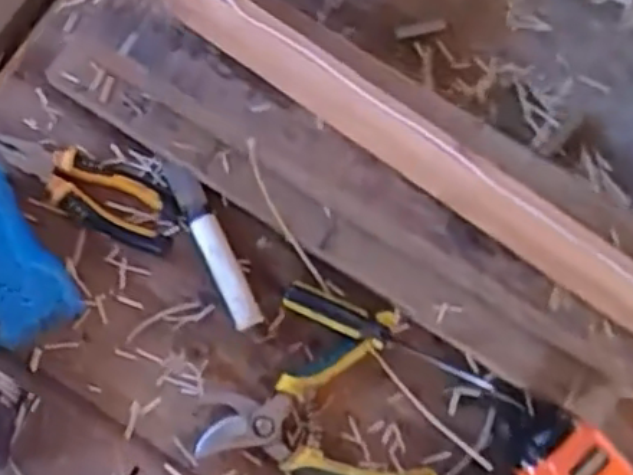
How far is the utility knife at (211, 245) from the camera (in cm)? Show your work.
Edges: (171, 161), (252, 328)
Physical size across the view ≈ 15.0 cm
Apparent size = sqrt((252 - 171)^2 + (328 - 161)^2) = 186 px
Focal length ≈ 820 px
Depth = focal length * physical size / apparent size = 820 * 15.0 / 186 = 66.1 cm
